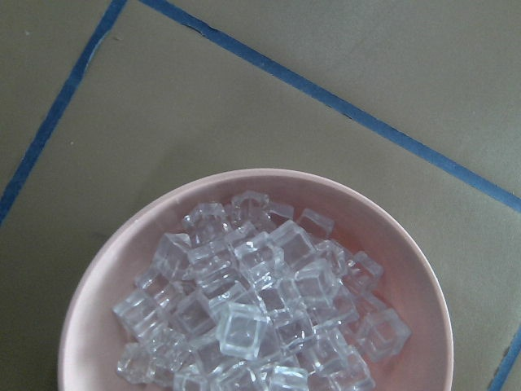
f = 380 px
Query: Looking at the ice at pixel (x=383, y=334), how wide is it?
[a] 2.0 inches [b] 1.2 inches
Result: b
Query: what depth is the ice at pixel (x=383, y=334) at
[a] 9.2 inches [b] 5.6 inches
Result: a
